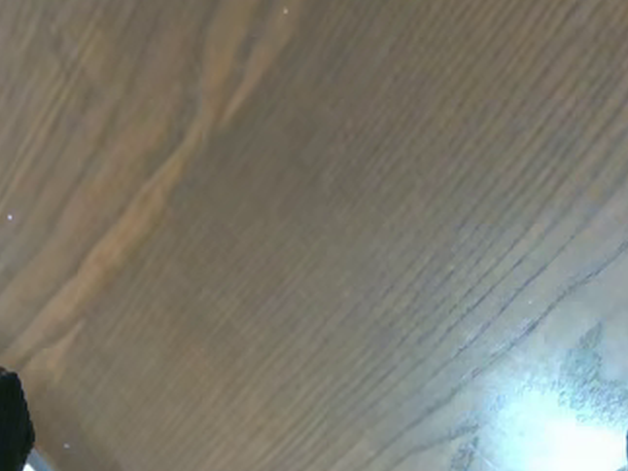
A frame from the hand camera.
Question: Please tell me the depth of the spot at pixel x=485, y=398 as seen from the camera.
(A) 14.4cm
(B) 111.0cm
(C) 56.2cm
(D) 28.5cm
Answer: D

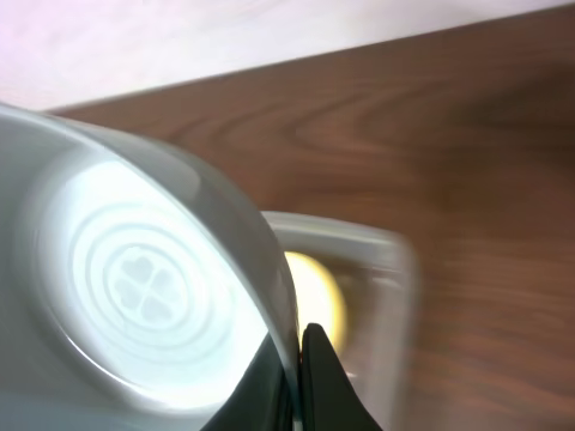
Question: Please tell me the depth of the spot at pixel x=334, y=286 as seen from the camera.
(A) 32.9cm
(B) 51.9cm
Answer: A

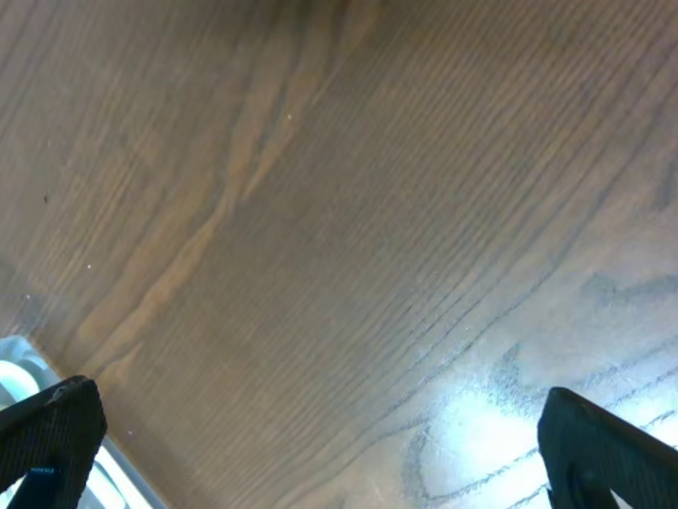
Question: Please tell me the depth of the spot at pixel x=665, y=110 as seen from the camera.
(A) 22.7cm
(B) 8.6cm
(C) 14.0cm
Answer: A

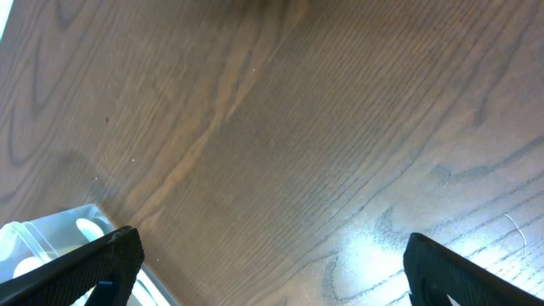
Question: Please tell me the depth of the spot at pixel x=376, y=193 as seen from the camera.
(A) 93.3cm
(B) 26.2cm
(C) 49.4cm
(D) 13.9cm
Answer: B

